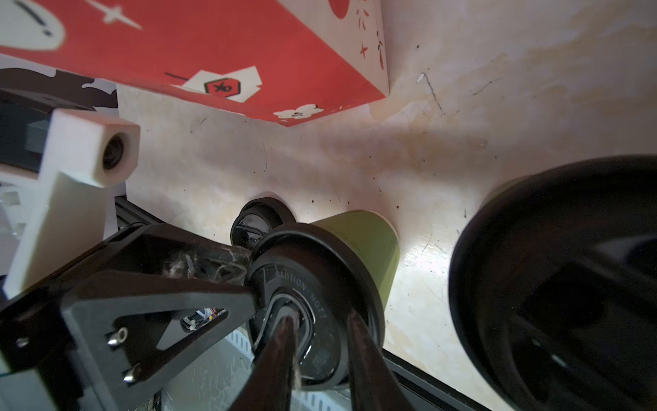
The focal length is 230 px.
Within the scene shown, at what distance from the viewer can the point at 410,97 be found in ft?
0.607

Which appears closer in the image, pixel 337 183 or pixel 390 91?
pixel 390 91

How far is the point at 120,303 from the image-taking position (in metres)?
0.105

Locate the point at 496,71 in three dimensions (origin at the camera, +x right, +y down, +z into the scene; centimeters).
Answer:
(12.0, -7.8, 15.5)

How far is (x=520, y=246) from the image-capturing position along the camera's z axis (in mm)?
68

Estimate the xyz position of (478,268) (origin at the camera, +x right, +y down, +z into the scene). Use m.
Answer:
(0.056, 0.024, 0.080)

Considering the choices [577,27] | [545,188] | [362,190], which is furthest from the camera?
[362,190]

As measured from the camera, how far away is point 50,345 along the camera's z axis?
10.5 cm

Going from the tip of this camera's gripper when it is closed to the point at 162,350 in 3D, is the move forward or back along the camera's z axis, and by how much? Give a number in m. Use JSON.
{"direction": "forward", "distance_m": 0.034}

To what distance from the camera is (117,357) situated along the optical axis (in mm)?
111

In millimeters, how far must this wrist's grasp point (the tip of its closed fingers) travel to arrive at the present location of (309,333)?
20

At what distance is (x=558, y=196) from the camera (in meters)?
0.068

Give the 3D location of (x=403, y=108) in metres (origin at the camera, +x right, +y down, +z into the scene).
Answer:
(0.070, -0.067, 0.189)

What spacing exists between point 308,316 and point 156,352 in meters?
0.092

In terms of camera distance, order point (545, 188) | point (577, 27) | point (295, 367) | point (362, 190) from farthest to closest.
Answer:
point (362, 190) → point (577, 27) → point (295, 367) → point (545, 188)

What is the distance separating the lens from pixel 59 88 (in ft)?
1.464

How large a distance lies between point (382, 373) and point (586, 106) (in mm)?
185

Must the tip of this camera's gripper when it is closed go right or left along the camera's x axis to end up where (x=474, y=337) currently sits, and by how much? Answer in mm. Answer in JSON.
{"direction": "right", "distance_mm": 57}

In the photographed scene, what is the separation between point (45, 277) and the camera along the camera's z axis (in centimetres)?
11.5

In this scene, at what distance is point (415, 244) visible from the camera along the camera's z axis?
7.86 inches

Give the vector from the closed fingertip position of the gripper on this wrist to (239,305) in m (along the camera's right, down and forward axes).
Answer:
(-0.043, 0.007, 0.034)

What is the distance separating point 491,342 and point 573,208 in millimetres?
43

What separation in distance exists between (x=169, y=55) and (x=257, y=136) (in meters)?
0.198

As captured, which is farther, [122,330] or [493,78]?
[493,78]

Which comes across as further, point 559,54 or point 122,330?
point 559,54

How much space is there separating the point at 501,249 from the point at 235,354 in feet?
1.362
